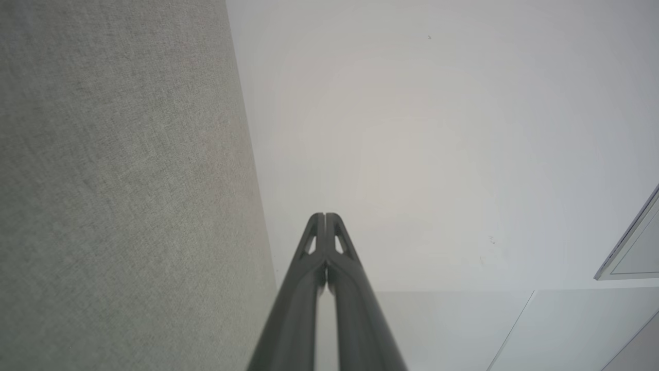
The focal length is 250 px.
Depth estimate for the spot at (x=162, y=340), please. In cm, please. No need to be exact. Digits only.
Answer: 19
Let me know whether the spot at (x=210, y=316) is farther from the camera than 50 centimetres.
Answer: no
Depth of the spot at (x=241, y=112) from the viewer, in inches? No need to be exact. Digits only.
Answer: 14
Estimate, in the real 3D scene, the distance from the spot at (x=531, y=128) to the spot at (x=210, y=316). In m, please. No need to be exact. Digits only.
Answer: 0.63
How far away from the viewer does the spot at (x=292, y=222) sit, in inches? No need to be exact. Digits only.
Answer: 28
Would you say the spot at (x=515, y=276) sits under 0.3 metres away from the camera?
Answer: no
